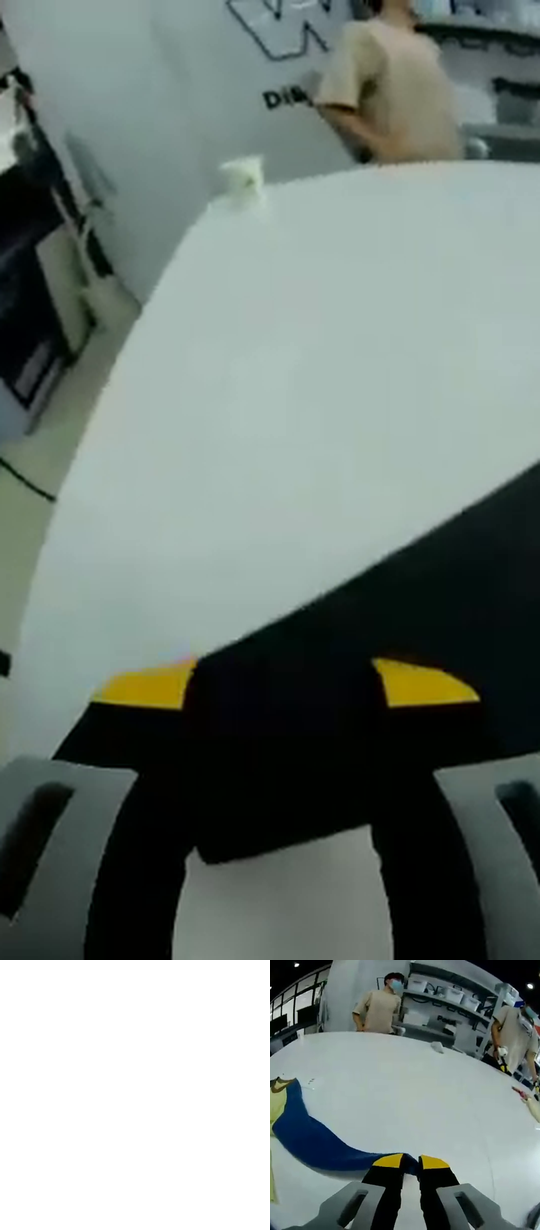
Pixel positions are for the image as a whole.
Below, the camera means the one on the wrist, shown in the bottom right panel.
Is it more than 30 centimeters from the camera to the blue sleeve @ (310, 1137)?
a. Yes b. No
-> b.
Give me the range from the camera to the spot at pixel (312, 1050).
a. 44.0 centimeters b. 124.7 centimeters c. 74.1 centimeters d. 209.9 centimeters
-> a.
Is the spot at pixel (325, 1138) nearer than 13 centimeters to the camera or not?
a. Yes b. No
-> b.
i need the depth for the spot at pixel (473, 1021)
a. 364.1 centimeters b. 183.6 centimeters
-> b.
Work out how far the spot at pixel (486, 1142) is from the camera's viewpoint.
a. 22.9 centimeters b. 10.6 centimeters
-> a.
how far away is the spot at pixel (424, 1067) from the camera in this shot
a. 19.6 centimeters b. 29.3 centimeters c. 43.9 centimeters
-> c.
